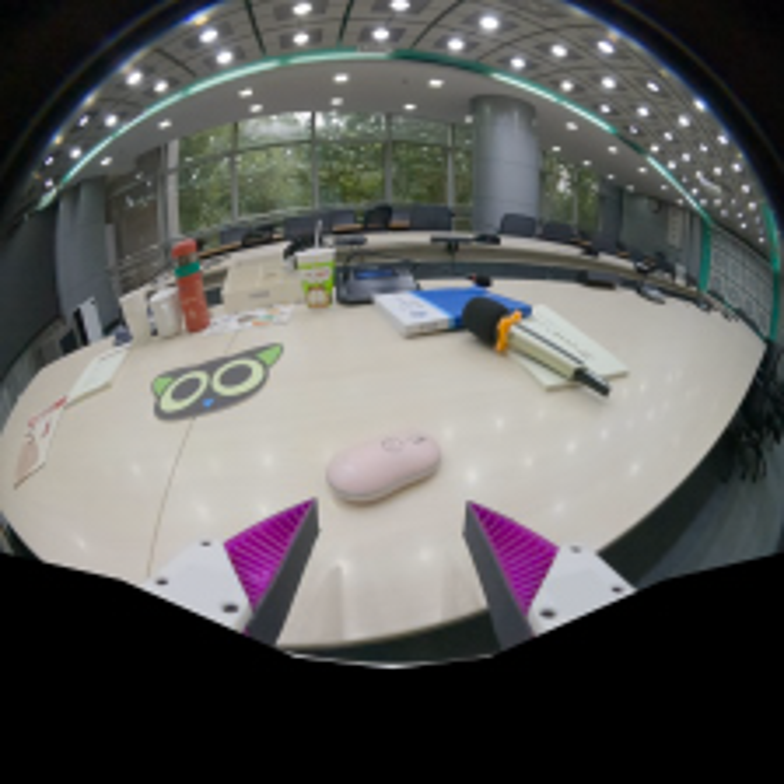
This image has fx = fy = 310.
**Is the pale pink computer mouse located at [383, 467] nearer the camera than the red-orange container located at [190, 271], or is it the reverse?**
pale pink computer mouse

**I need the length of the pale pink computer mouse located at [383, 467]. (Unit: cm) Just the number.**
9.7

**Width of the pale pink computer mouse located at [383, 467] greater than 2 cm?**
yes

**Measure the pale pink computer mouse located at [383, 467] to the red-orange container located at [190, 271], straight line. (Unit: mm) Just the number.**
630

